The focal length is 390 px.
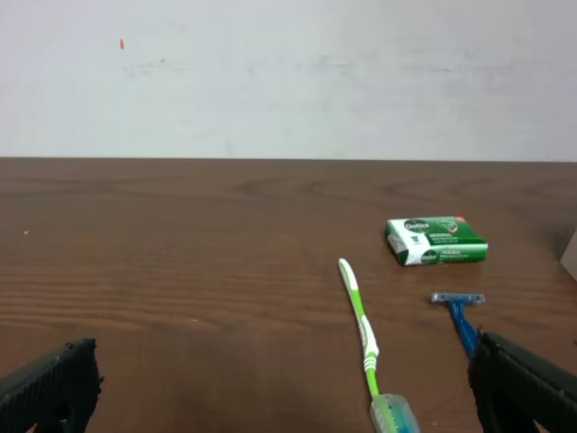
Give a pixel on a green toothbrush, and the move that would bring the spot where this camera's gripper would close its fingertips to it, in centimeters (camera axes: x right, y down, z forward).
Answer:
[370,348], offset (6.5, 6.5, 20.0)

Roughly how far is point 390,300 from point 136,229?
11.14 inches

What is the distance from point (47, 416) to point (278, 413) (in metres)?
0.20

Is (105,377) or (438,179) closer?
(105,377)

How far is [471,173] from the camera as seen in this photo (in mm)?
596

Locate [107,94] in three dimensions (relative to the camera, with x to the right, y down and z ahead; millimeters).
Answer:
(-260, -175, 550)

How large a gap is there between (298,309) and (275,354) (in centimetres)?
5.1

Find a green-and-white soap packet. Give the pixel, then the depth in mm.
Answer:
(436,238), 391 mm

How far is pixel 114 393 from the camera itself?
26.2 centimetres

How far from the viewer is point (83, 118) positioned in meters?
0.57

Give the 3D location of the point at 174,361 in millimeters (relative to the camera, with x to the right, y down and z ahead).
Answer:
(-85, 108, 288)

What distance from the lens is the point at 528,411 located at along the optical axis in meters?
0.07

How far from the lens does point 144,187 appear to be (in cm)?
52.4

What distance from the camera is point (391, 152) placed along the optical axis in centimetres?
62.1

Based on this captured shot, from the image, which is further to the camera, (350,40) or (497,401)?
(350,40)

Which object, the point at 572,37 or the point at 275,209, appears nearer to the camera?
the point at 275,209

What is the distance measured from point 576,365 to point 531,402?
300mm

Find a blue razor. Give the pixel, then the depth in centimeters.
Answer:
(458,310), 33.5 centimeters

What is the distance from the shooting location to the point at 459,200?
522mm

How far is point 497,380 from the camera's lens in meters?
0.08
